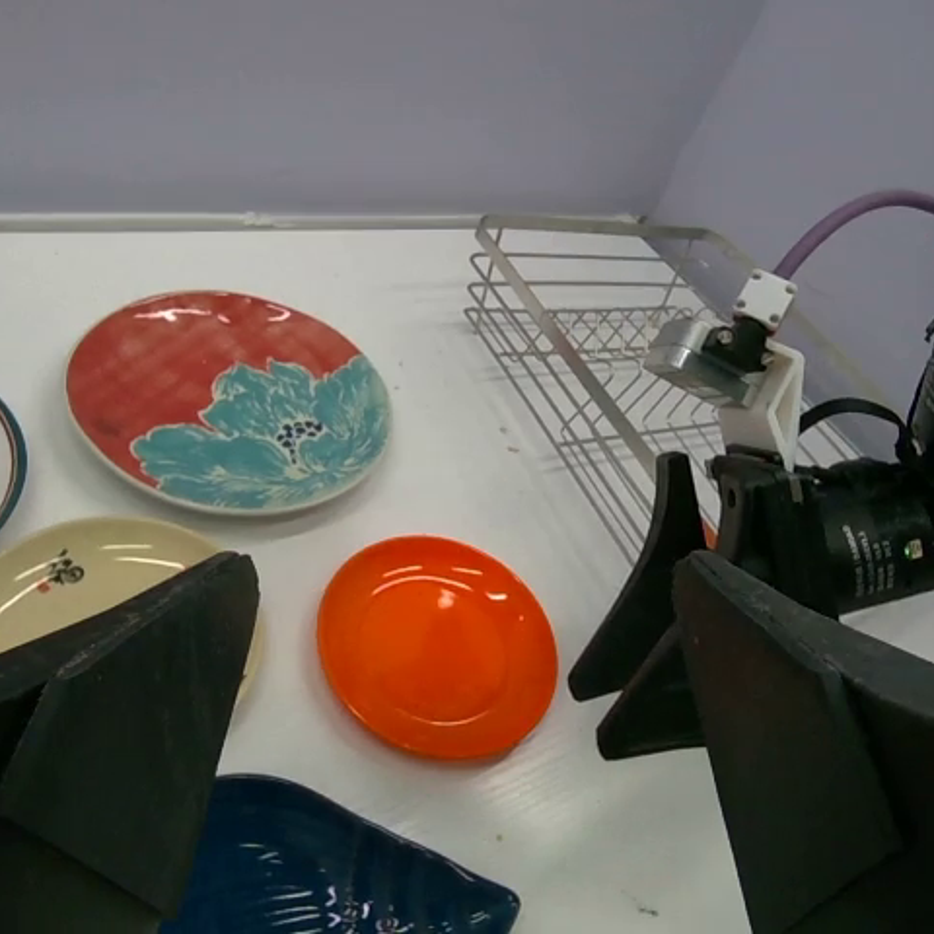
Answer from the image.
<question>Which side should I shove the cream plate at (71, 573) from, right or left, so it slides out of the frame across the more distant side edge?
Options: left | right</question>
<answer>left</answer>
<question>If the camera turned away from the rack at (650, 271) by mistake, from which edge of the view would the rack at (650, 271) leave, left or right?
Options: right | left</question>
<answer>right</answer>
